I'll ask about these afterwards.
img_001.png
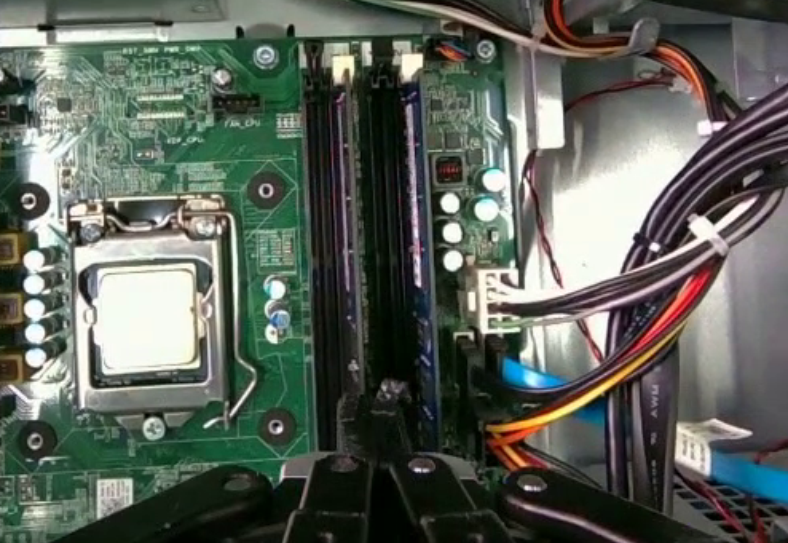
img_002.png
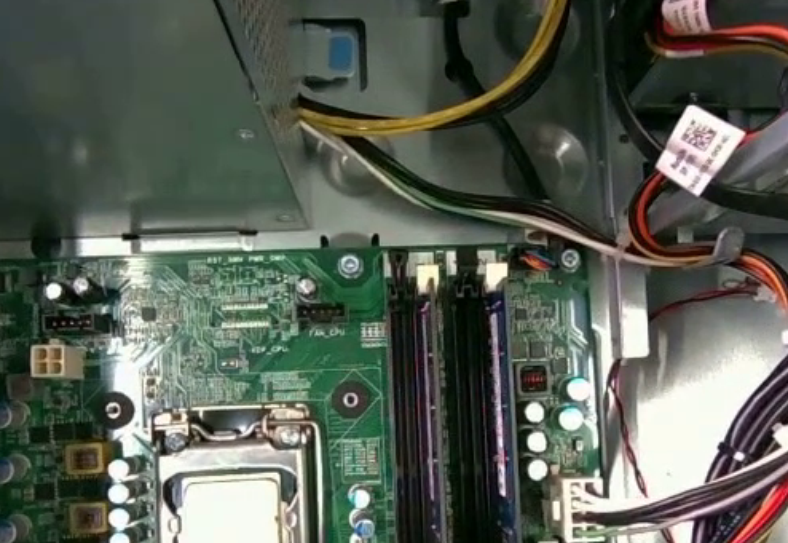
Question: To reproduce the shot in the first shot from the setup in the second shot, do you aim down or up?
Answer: down

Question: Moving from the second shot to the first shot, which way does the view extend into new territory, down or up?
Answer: down

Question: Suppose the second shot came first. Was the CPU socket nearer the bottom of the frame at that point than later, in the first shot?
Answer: yes

